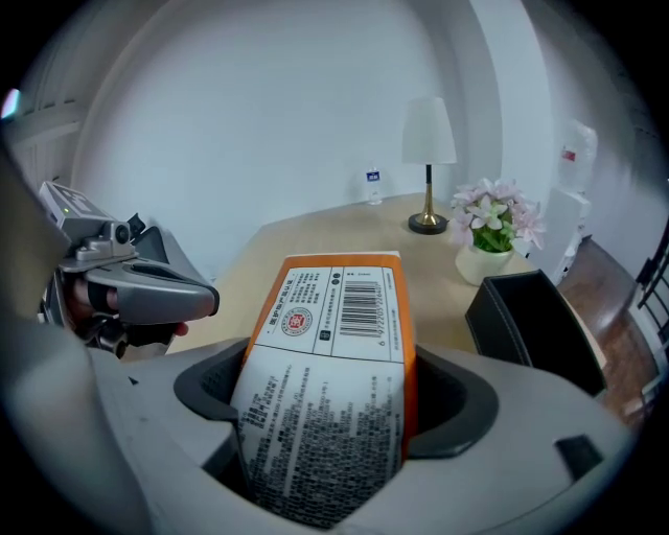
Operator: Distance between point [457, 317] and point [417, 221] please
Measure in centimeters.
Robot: Looks like 34.4 cm.
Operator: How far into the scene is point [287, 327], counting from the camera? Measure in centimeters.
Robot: I'd say 7.9 cm.
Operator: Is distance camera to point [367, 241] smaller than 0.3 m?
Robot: no
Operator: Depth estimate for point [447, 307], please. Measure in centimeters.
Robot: Maybe 24.5 cm.
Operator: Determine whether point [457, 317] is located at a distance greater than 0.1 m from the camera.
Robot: yes
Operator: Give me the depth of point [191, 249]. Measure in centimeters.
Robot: About 101.6 cm.
